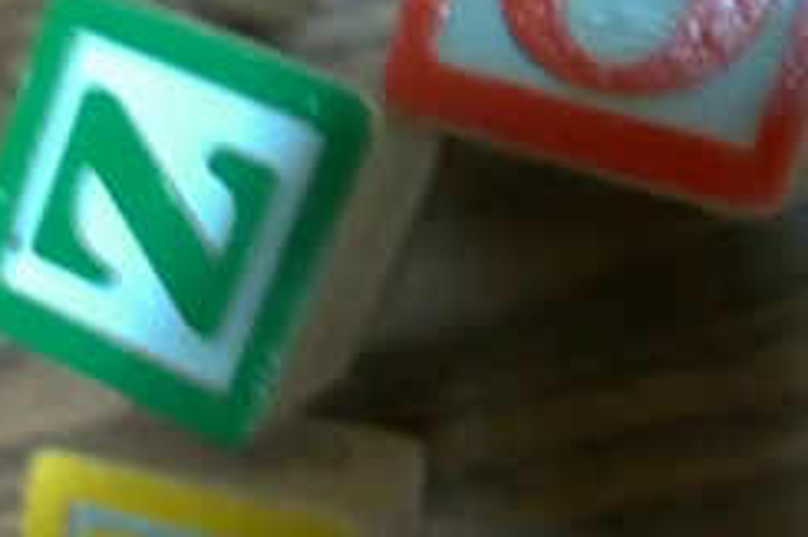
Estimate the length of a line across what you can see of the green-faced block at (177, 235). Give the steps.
Physical size ≈ 3.0 cm
Opposite edges: (113, 387), (258, 48)
Size in the image = √((258 - 113)² + (387 - 48)²) = 369 px
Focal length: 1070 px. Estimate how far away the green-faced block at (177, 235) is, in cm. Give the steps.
Depth = focal length × physical size / size in the image = 1070 × 3.0 / 369 = 8.7 cm
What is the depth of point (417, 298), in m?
0.111
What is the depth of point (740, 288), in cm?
10.1
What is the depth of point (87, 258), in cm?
8.9
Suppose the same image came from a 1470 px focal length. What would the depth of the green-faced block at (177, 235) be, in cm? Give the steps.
Depth = focal length × physical size / size in the image = 1470 × 3.0 / 369 = 12.0 cm
